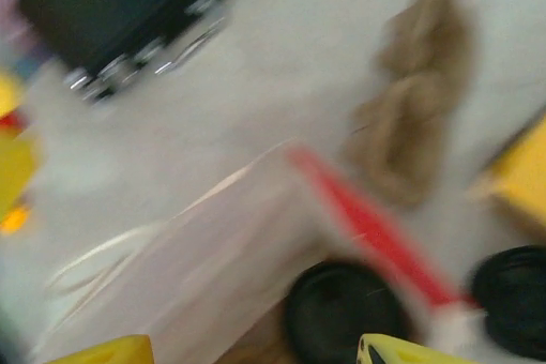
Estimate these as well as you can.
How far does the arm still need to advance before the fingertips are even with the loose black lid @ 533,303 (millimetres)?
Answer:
208 millimeters.
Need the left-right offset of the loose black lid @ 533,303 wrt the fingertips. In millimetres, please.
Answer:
237 millimeters to the right.
